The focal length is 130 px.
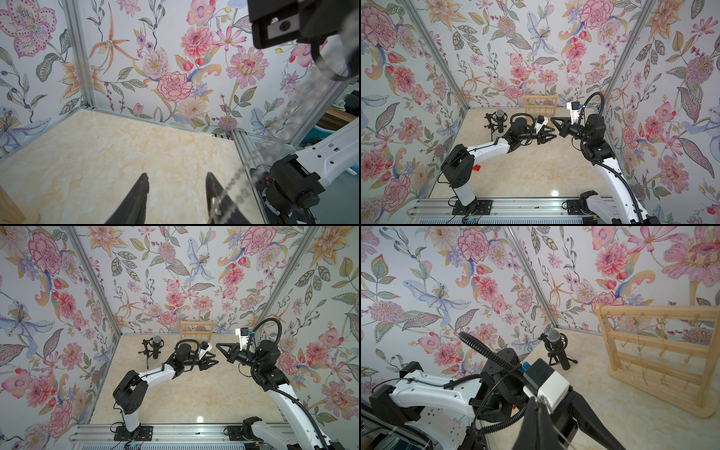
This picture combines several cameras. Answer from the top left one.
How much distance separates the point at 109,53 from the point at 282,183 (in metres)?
0.706

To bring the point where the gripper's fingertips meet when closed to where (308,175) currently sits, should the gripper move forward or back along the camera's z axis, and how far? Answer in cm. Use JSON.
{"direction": "forward", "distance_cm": 17.4}

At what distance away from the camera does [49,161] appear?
355mm

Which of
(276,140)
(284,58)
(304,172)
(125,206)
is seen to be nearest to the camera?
(125,206)

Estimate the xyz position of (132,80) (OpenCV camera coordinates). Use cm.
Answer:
(-21.1, -12.3, 58.1)

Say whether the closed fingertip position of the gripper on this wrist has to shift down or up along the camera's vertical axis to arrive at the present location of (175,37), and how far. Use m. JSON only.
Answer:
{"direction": "up", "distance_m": 0.308}

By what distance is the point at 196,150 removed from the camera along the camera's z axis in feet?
1.580

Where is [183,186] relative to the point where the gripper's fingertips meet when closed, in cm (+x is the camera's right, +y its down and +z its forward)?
(1.7, 15.8, 26.6)

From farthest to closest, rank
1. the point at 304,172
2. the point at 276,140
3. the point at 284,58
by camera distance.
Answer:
the point at 276,140 → the point at 284,58 → the point at 304,172

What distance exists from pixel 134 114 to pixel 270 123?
26.66 inches

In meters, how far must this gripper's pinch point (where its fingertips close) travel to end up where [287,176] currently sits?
0.337

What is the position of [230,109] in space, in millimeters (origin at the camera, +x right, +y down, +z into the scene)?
(245, 1, 590)

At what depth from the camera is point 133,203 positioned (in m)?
0.066

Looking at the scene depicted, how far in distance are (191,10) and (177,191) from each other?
1.790 ft

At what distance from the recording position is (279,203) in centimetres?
31.9

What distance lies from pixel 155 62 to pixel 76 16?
12.97 inches

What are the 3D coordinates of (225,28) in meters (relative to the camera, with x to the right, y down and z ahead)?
(0.173, -0.272, 0.451)

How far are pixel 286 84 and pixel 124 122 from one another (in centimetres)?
69.3

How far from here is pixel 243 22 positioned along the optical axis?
0.439 m

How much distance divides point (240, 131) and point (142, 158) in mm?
478

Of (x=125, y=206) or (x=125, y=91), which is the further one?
(x=125, y=91)

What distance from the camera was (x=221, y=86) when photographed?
21.53 inches

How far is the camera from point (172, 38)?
19.03 inches

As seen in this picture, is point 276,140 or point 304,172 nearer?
point 304,172

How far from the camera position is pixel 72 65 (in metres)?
0.530

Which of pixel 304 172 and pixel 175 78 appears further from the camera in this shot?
pixel 175 78

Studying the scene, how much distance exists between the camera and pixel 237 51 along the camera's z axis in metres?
0.480
